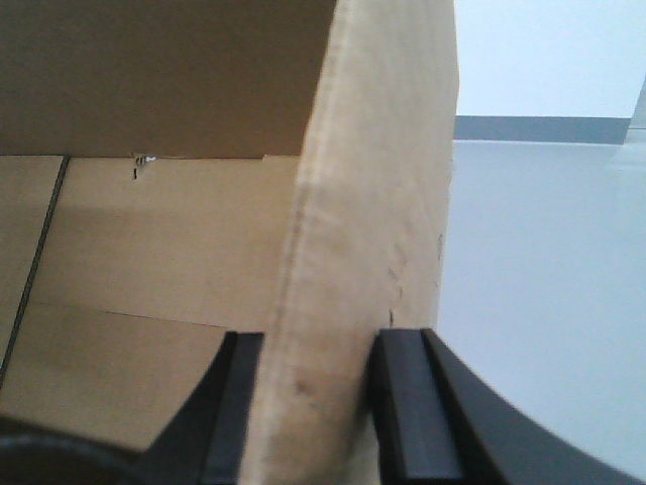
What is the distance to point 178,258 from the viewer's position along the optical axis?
1.234 feet

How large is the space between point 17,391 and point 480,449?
0.426m

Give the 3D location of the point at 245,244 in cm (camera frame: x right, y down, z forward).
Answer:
(-5.6, 1.4, 36.5)

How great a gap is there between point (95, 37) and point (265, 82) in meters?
0.093

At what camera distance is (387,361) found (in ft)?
0.304

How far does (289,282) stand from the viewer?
7.7 centimetres

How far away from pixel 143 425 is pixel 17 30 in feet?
0.839

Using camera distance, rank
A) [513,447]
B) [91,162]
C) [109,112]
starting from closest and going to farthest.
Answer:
[513,447], [109,112], [91,162]

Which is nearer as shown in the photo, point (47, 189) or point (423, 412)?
point (423, 412)

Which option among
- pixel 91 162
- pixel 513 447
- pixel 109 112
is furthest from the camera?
pixel 91 162

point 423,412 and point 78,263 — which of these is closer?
point 423,412

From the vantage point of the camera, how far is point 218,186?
1.276 feet

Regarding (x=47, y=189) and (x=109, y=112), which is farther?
(x=47, y=189)

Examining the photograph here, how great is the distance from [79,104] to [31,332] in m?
0.192

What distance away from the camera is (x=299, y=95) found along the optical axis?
0.301 metres

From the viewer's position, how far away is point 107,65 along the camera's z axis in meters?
0.290

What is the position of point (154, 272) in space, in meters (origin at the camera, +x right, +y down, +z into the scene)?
(-0.127, 0.035, 0.379)

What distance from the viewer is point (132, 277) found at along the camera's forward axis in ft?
1.262

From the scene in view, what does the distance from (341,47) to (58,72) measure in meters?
0.278

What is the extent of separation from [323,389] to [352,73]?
5.6cm

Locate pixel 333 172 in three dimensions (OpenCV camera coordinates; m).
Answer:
(0.002, -0.009, 0.084)

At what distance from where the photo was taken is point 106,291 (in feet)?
1.280

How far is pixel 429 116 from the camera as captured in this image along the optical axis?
167 millimetres
